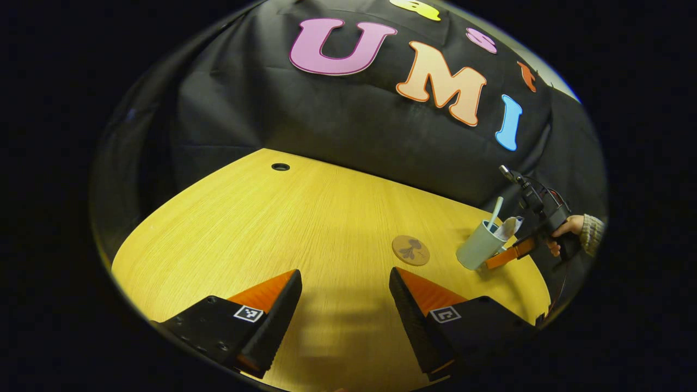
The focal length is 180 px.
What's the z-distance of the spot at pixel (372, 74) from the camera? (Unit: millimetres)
It's about 392 mm away.
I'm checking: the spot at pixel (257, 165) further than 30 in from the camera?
No
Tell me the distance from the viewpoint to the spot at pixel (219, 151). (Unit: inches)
I'd estimate 17.7 in.
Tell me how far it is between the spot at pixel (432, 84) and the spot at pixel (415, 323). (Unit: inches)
roughly 25.4 in
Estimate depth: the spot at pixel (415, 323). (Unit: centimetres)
That's 7.1 cm.
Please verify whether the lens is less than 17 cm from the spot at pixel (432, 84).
No
